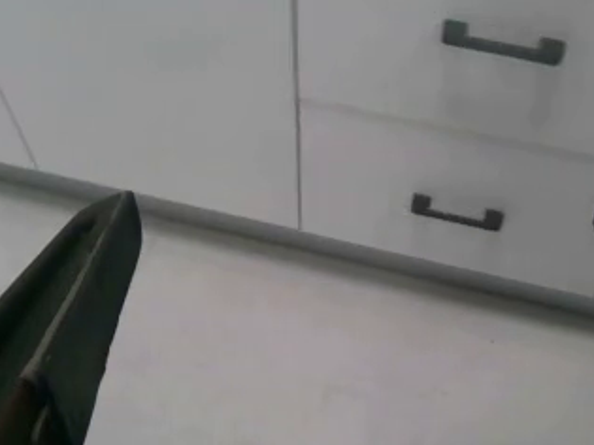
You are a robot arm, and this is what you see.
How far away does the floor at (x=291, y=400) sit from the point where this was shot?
29.5 in from the camera.

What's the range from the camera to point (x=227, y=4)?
22.7 in, roughly.

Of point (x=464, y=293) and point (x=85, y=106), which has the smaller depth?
Looks like point (x=85, y=106).

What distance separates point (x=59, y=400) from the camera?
Point (x=59, y=400) sits about 3.4 in away.

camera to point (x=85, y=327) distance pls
Point (x=85, y=327) sits about 3.8 in away.

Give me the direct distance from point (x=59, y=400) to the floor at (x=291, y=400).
My estimate is 27.2 in.

